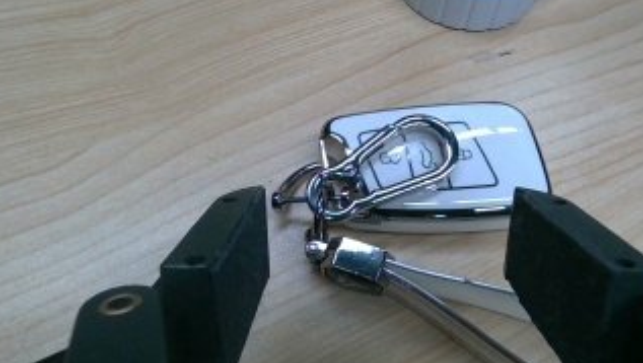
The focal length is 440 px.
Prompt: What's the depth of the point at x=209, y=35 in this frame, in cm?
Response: 17.4 cm

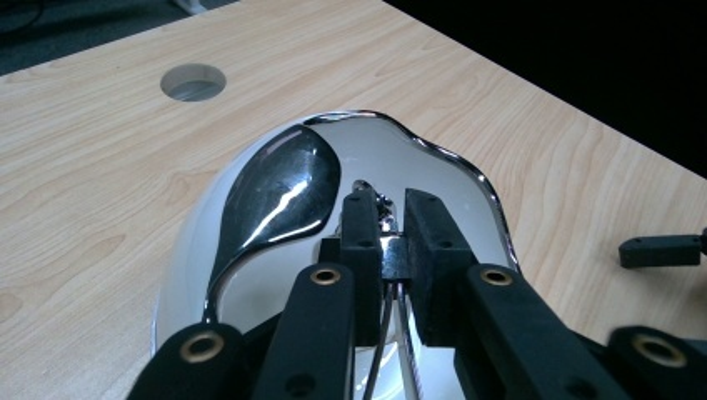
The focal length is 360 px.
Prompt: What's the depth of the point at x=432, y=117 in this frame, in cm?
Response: 30.8 cm

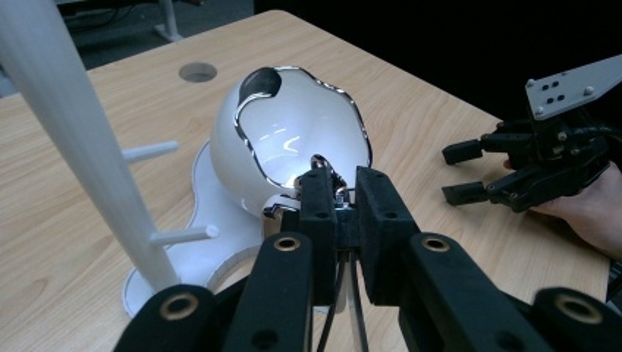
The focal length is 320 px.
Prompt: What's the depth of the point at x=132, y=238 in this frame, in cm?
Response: 16.8 cm

